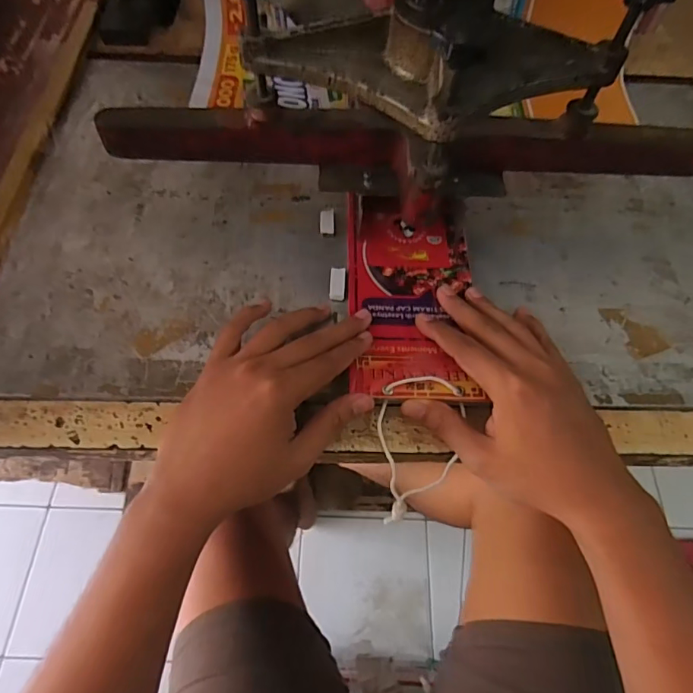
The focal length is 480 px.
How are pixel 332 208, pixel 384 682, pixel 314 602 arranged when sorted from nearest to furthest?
1. pixel 332 208
2. pixel 384 682
3. pixel 314 602

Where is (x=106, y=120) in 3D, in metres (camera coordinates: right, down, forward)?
(-0.181, -0.171, 0.363)

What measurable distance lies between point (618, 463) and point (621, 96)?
1.478 feet

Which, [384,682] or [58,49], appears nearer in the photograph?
[58,49]

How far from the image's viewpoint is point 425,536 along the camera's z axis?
1.159 meters

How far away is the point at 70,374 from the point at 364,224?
10.50 inches

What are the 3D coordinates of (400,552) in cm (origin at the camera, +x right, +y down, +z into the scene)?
(12.7, 48.9, 114.1)

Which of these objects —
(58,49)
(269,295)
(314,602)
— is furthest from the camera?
(314,602)

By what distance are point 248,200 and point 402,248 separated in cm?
14.9

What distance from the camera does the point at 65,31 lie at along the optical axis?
0.540m

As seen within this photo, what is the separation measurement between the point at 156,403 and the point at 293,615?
32.4 cm

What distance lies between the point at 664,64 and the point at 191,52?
1.861ft

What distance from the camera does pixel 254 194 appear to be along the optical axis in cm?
44.7

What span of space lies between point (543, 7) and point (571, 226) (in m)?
0.286

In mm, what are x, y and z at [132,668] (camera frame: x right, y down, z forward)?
(-127, 191, 285)

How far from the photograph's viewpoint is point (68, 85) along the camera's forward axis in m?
0.504

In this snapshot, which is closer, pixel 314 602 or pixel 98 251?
pixel 98 251

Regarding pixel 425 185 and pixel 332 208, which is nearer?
pixel 425 185

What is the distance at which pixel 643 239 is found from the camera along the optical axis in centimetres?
44.2

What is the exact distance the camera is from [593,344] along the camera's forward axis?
0.385 metres

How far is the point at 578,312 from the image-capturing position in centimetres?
39.9

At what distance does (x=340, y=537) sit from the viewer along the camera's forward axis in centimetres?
114.9

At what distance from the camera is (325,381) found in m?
0.326
